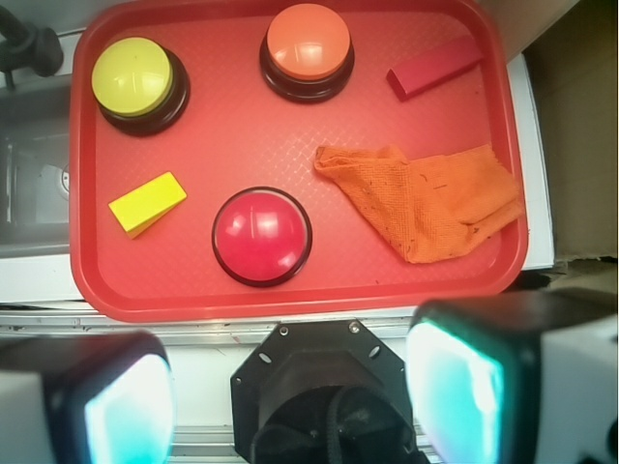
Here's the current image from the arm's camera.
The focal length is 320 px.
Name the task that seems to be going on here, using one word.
Manipulation
Please tell me the depth of point x=154, y=18 as seen from the camera. (in millimeters) No need to be exact.
Depth: 302 mm.
Depth estimate for the yellow button located at x=132, y=76, please. (in millimeters) No need to be exact.
The depth is 266 mm.
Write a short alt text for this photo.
A tray seen from above, holding three round buttons, two blocks and an orange cloth.
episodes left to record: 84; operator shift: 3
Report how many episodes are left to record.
There are 84 episodes left to record.
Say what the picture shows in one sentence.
The picture shows a gripper's view of a red tray with colorful dome buttons, a yellow block, a red block and a crumpled orange cloth on it.
